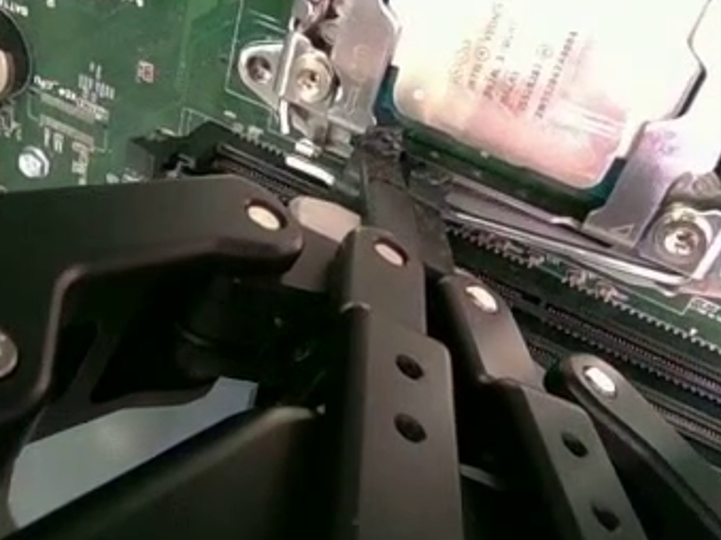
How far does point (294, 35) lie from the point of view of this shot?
It's 0.149 m away.
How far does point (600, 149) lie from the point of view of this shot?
It's 0.137 m away.
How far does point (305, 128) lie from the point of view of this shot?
It's 0.162 m away.
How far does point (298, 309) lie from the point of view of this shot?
It's 0.111 m away.
